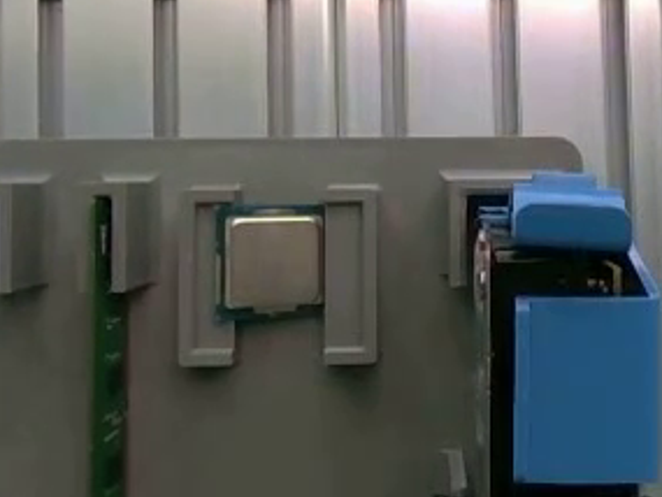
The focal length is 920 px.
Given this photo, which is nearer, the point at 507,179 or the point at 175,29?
the point at 507,179

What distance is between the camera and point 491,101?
0.315 meters

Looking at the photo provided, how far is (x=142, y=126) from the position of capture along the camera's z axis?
0.329m

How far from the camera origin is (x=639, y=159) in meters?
0.311

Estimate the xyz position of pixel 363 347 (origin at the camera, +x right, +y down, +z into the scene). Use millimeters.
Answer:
(12, 32, 313)

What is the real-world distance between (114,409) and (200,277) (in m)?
0.050

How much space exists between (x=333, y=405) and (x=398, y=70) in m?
0.117

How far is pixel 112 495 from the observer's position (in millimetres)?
322

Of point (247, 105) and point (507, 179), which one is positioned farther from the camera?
point (247, 105)

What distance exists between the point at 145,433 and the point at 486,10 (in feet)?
0.605

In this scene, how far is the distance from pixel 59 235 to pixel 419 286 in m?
0.121

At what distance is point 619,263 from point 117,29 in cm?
23.8

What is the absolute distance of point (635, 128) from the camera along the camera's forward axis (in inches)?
12.24

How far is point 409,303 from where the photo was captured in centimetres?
31.6

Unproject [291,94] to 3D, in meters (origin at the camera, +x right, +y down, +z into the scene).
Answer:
(-0.013, -0.054, 0.324)

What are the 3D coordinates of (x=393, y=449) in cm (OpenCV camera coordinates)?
(2.2, 6.7, 32.1)

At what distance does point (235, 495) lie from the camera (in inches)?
12.93

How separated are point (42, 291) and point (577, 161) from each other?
7.29 inches

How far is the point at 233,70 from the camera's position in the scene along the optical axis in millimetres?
324

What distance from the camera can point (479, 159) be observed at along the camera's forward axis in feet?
1.023
